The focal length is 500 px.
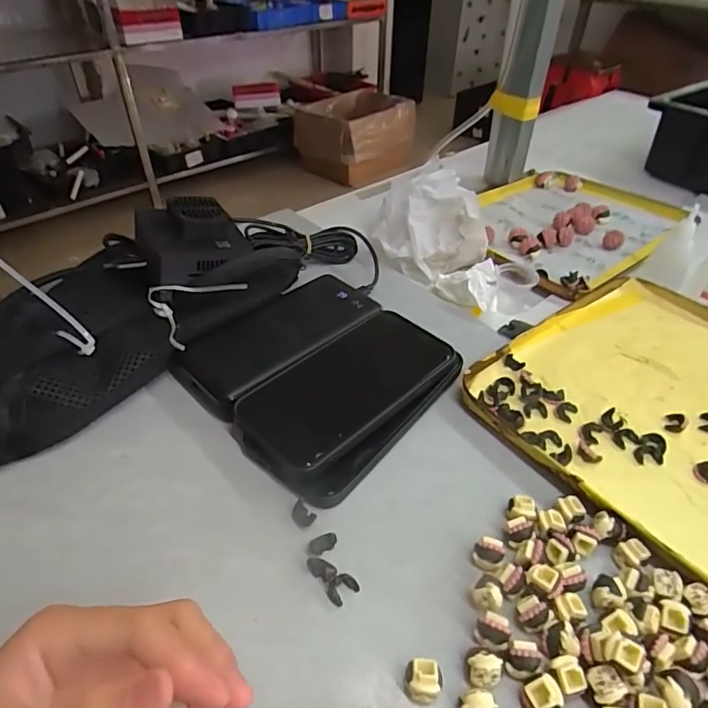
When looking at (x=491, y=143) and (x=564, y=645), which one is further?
(x=491, y=143)

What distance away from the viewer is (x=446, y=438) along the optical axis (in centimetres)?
33.9

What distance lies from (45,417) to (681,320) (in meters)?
0.508

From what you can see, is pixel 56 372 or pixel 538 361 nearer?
pixel 56 372

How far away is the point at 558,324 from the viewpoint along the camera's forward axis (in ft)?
1.401

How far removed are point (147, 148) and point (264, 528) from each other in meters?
2.442

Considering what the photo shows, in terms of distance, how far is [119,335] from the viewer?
13.99 inches

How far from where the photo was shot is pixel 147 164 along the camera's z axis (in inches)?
90.57

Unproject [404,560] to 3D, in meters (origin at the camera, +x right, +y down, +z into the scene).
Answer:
(0.028, 0.115, 0.277)

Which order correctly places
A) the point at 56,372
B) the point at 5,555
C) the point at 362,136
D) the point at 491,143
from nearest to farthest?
the point at 5,555, the point at 56,372, the point at 491,143, the point at 362,136

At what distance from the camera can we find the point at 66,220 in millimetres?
2077

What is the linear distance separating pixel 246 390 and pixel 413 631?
0.178 m

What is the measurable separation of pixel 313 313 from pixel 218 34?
93.44 inches

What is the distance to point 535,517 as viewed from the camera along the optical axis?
285 mm

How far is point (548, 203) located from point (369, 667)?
55.7 cm

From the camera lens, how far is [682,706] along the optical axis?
21.6 centimetres

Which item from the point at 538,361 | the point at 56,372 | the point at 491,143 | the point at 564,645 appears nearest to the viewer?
the point at 564,645

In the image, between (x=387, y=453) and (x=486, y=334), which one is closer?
(x=387, y=453)

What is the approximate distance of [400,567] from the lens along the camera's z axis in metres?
0.274

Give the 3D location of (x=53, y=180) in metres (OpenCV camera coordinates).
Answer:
(-1.226, -0.708, 2.034)

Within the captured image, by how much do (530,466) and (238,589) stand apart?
7.57 inches

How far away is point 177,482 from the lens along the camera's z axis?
0.312 metres

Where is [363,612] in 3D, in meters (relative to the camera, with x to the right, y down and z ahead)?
(0.005, 0.133, 0.257)
